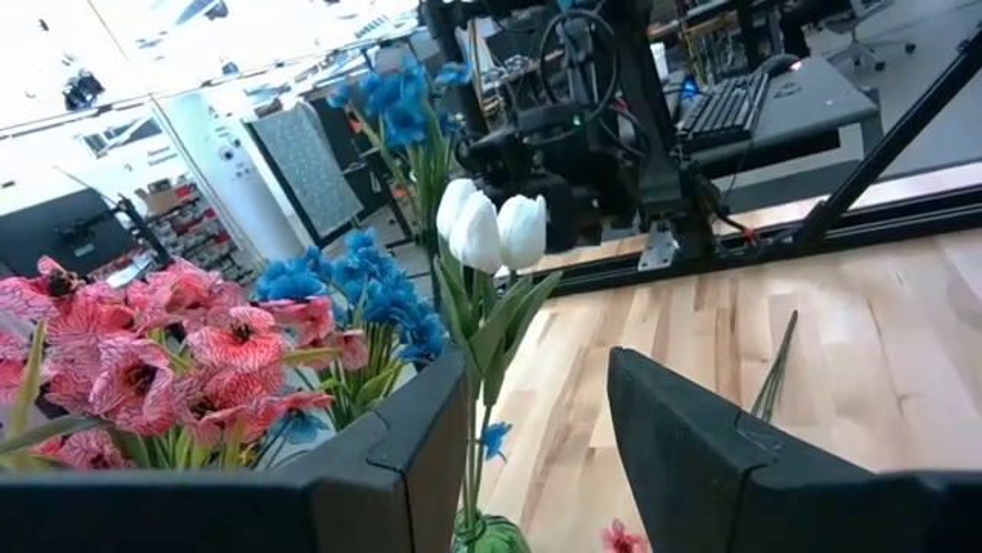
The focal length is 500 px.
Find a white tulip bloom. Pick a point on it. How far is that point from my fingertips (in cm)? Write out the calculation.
Where the fingertips would meet: at (541, 368), depth ≈ 11.0 cm
White tulip bloom: at (523, 212), depth ≈ 29.5 cm
Forward = object depth − fingertip depth = 29.5 − 11.0 = 18.5 cm
Right of the fingertips ≈ 0.7 cm
Down from the fingertips ≈ -6.0 cm
Total distance = √(forward² + right² + down²) = √(18.5² + 0.7² + (-6.0)²) = 19.5 cm
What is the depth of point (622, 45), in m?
0.596
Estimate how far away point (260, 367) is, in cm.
16.6
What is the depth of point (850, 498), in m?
0.042
